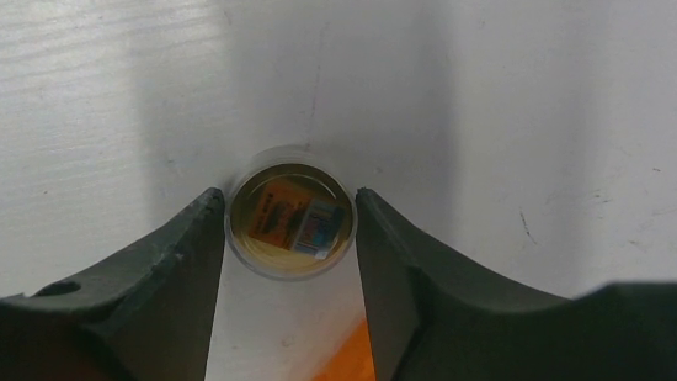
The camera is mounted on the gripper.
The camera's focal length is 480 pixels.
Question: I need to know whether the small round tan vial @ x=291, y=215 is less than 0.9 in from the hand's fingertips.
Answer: yes

